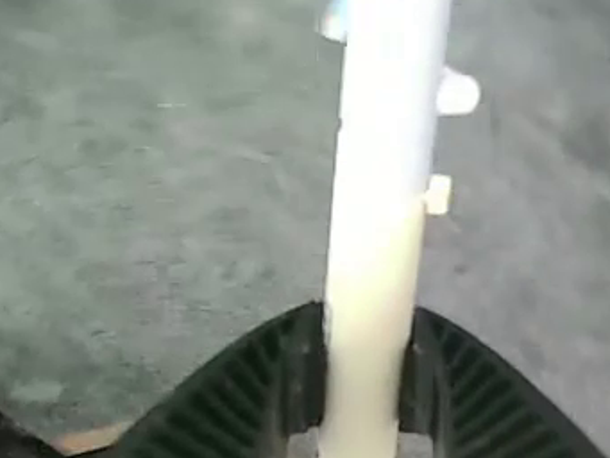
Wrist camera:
Let me know the depth of the white pen near 394,77. Answer in cm. Number only.
Answer: 9.9
Let me know the depth of point 77,217. Answer in cm. Number only.
Answer: 23.6
Let me know the depth of point 220,181. Answer in cm. Number only.
Answer: 22.8
Let me know the depth of point 40,127. Answer in cm. Number only.
Answer: 22.8
